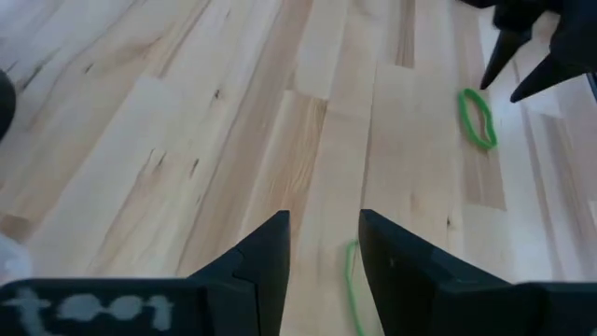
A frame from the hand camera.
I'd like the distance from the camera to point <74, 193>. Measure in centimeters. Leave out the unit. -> 21.7
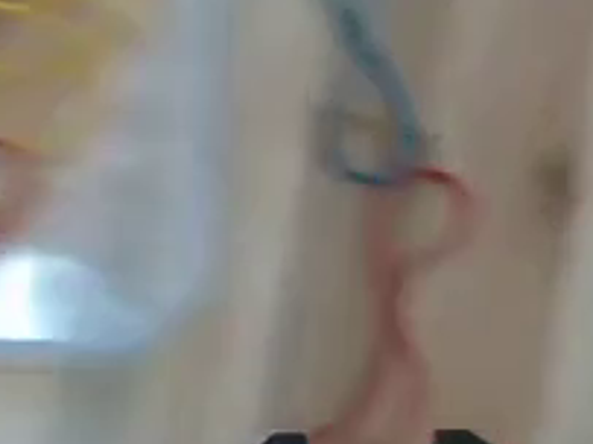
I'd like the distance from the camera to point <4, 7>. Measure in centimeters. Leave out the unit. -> 27.6
